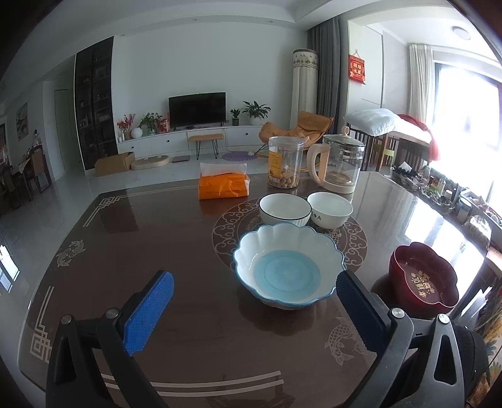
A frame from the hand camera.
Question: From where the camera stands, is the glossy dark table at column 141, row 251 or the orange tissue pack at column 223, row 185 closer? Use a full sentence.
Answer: When the glossy dark table at column 141, row 251 and the orange tissue pack at column 223, row 185 are compared by distance to the camera, the closer is the glossy dark table.

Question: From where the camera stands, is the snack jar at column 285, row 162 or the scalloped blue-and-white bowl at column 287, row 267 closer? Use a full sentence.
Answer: When the snack jar at column 285, row 162 and the scalloped blue-and-white bowl at column 287, row 267 are compared by distance to the camera, the closer is the scalloped blue-and-white bowl.

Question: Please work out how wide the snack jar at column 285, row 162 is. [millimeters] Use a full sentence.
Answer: The width of the snack jar at column 285, row 162 is 106 millimeters.

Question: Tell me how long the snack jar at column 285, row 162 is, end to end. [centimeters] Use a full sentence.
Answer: The longest side of the snack jar at column 285, row 162 is approximately 17 centimeters.

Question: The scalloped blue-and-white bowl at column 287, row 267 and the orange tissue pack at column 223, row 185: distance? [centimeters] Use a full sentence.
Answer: The Euclidean distance from the scalloped blue-and-white bowl at column 287, row 267 to the orange tissue pack at column 223, row 185 measures 31 centimeters.

